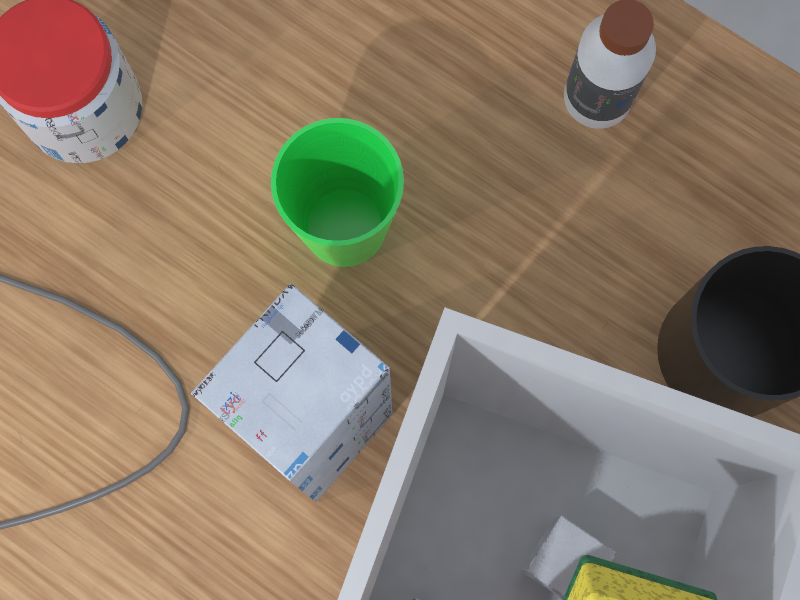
Estimate how far from the lens the box at <300, 392> is. I need it in cm.
63.8

Can you estimate how far the surface at <586, 412> is from the surface at <629, 277>? I need it in cm.
17.3

Is the separation between the jar at <66, 80> and the camera under 60 centimeters? Answer yes or no.
no

Distance of the surface at <486, 400> from the lens? I need it in cm.
79.3

Does the camera see the surface at <476, 374> from a shorter distance than the cup at <338, 188>? Answer yes or no.
yes

Judging by depth only, is the surface at <586, 412> nearer to the viewer than the surface at <518, 427>? Answer yes or no.
yes

depth of the bottle at <610, 65>
I need it in cm.
78.2

Depth reading at the surface at <629, 277>? I need it in cm.
85.2

